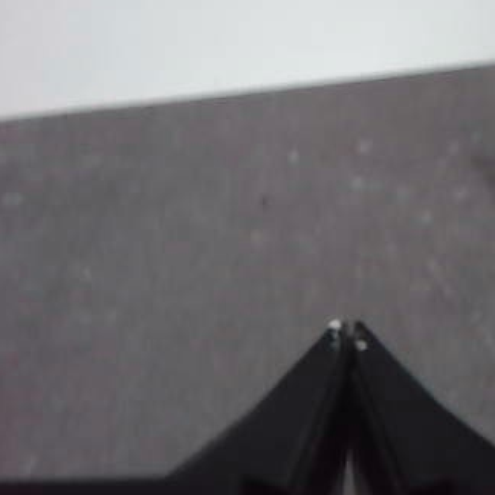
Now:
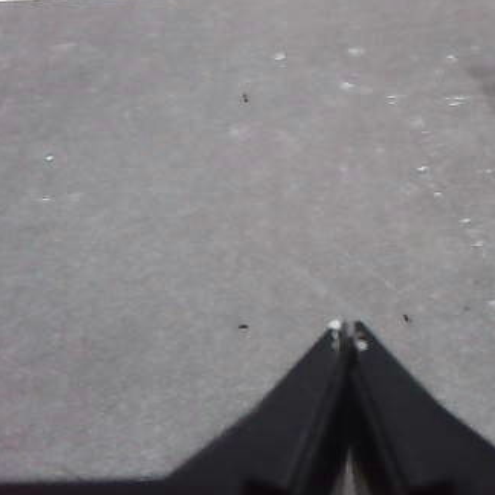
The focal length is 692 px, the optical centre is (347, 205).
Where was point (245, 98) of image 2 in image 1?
[264, 201]
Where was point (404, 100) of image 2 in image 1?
[412, 195]
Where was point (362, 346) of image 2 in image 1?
on the gripper
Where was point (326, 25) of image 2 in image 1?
[335, 122]
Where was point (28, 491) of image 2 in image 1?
on the gripper
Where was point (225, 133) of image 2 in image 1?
[247, 240]
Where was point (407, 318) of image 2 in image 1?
hidden
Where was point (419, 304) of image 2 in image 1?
hidden
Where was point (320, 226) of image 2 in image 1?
hidden
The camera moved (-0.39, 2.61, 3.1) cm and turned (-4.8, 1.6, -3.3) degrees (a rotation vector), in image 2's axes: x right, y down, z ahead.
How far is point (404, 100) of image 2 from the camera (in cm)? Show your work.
Match in image 1: (412, 195)
Lens distortion: small
Corrected for the turn = (412, 195) rotated by (4.8, -1.6, 3.3) degrees = (395, 140)
Disparity in y = 140 - 100 = 40 px
Pixels from centre = 140 - 205 = -65 px
Depth = (focal length · move down - pixels from centre · move ahead) / disparity = (692 · 2.61 - (-65) · 3.1) / 40 = (1806.12 - (-201.5)) / 40 = 2007.62 / 40 = 50.2 cm
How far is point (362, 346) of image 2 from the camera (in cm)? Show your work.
Match in image 1: it moves with the camera, so can't triangulate
Depth by eye ≈ 11.8 cm
